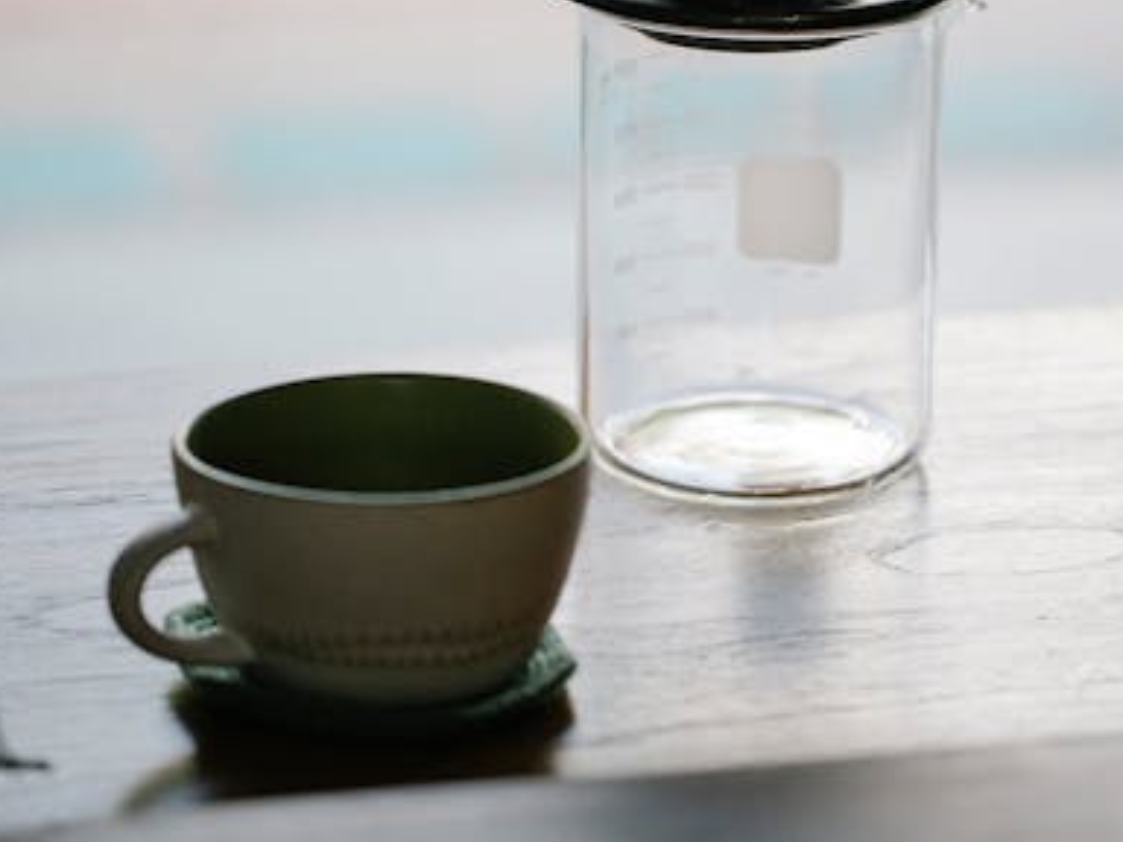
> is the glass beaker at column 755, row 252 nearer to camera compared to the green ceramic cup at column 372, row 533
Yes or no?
No.
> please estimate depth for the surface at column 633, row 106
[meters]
1.233 m or so.
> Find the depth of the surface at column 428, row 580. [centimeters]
I'd say 104.5 cm.
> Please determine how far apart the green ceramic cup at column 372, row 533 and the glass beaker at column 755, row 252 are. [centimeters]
The distance is about 22.4 cm.
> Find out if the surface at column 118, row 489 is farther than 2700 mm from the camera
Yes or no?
No.
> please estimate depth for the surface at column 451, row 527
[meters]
Roughly 1.038 m.
